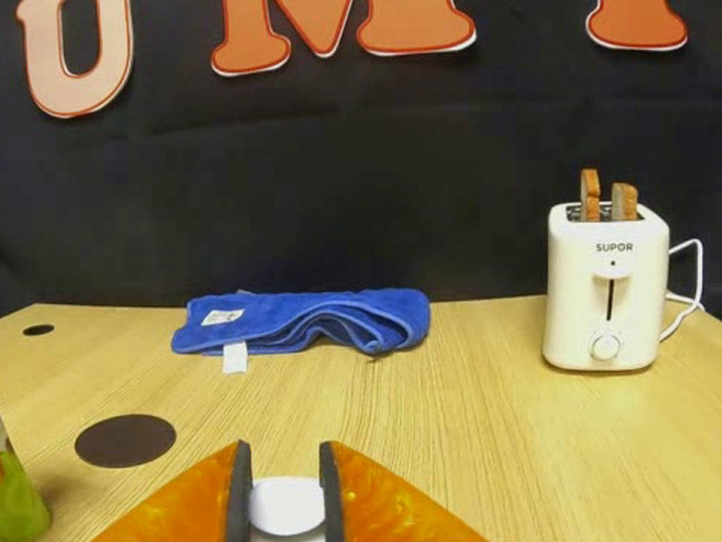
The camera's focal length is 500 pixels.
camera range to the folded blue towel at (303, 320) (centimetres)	55.2
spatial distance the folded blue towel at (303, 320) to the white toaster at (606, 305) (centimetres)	32.8
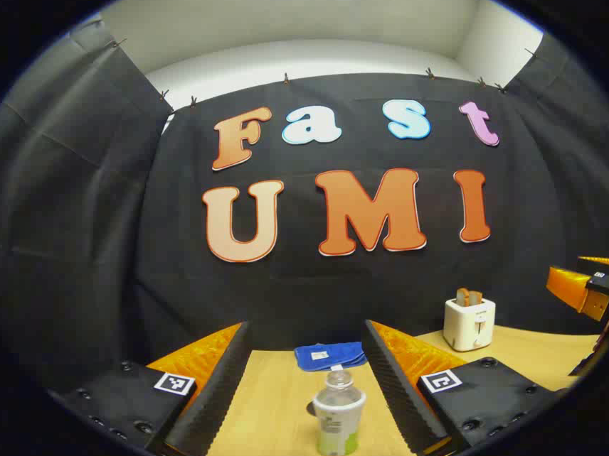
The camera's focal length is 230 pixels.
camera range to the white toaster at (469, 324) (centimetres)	44.0
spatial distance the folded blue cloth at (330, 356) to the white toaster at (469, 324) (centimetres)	41.2
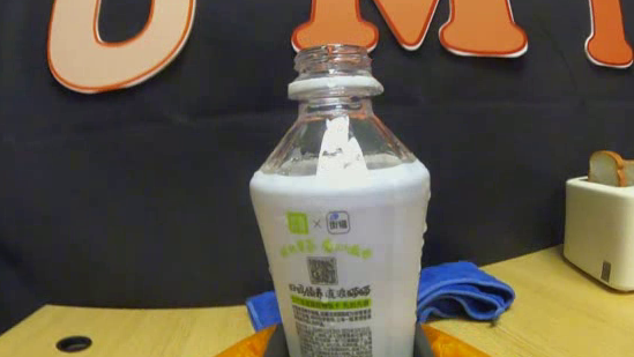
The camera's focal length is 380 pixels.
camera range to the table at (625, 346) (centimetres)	22.9
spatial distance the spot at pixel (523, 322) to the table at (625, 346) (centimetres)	13.1
